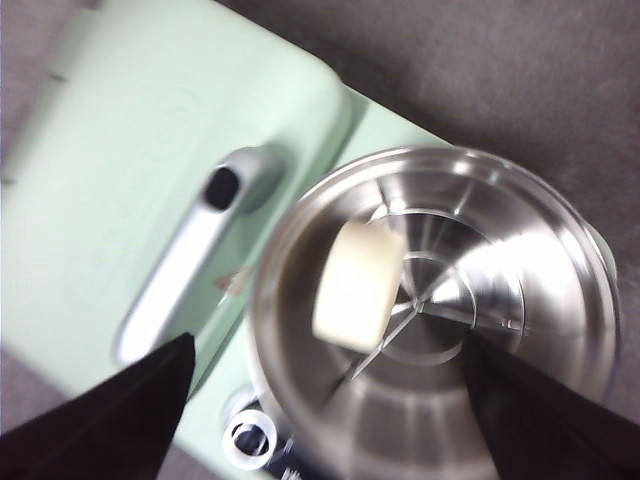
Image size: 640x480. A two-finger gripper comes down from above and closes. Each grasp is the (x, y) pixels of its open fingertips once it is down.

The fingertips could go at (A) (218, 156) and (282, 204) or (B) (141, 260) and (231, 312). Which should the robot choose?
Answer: B

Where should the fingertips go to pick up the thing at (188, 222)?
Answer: [[167, 220], [241, 294]]

